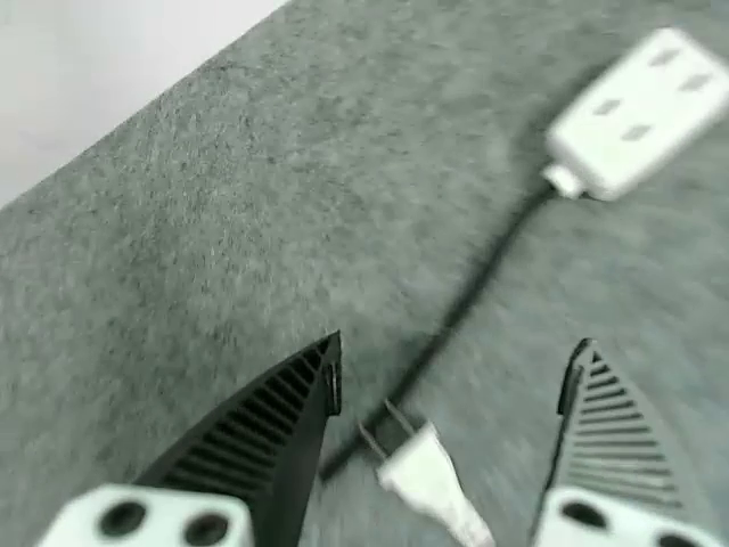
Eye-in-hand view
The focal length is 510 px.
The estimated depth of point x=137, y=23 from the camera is 20.8 cm.
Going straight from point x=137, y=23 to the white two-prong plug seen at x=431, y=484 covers 20.7 cm.
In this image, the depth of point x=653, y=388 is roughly 15.2 cm.
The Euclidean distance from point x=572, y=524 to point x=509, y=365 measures 9.8 cm.
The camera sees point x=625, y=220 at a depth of 16.4 cm.
